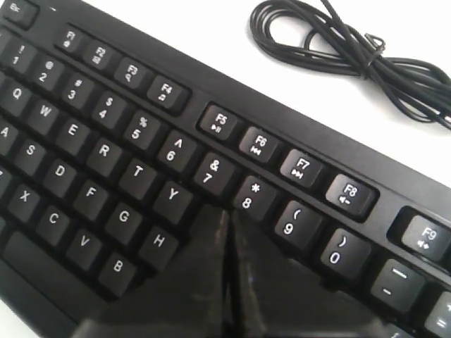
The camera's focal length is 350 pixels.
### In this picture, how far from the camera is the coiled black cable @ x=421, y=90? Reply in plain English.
Looking through the camera, the coiled black cable @ x=421, y=90 is about 13.9 centimetres away.

